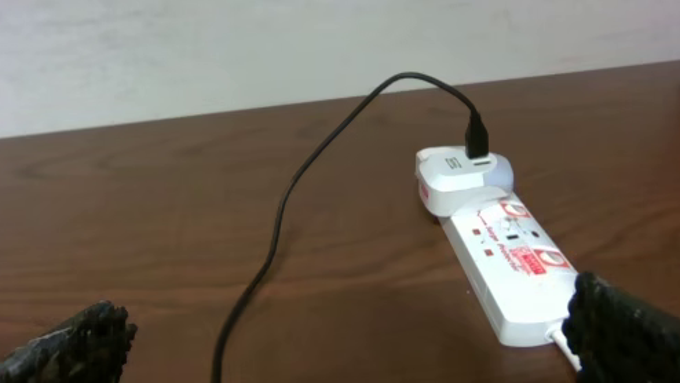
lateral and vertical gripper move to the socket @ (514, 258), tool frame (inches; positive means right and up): +4.7, -4.2
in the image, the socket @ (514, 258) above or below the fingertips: above
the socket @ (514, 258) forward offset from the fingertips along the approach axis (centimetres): 17.2
